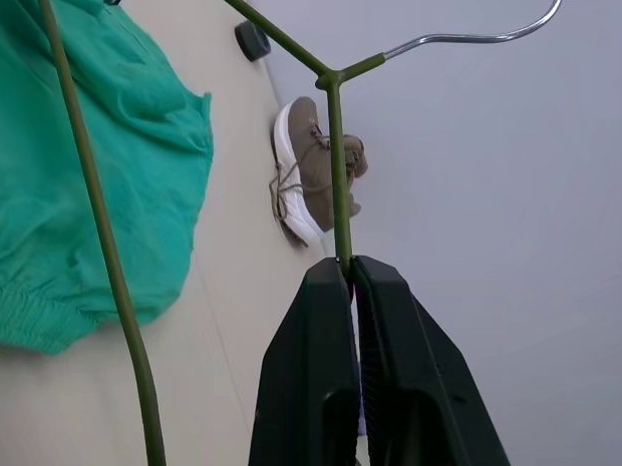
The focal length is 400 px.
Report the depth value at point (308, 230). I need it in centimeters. 57.5cm.
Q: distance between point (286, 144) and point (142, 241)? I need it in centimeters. 39.3cm.
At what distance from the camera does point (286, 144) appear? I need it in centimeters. 62.3cm.
